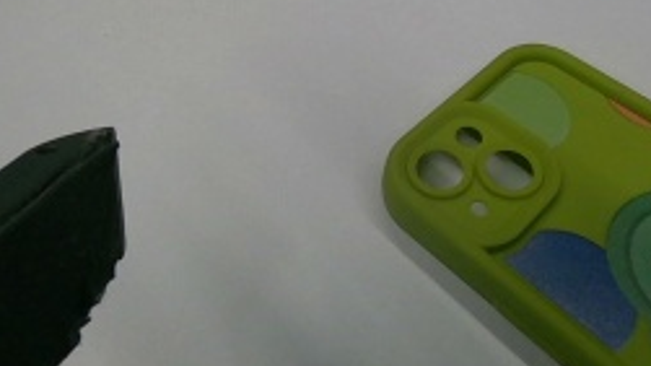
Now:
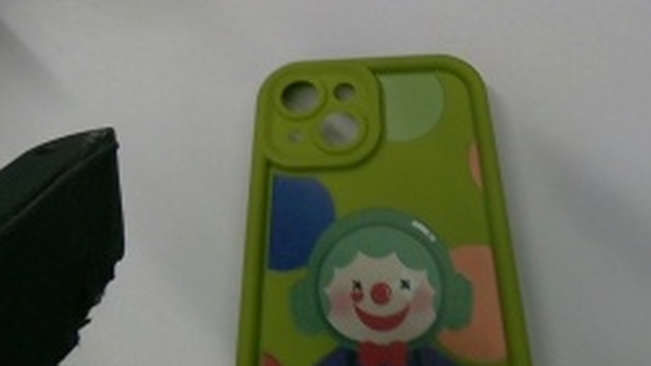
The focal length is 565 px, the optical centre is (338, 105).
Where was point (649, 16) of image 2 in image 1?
out of view
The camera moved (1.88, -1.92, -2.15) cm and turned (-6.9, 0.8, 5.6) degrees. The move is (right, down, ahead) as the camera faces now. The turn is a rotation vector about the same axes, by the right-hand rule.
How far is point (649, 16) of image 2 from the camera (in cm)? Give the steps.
In image 1: out of view, so can't triangulate
Depth ≈ 19.9 cm
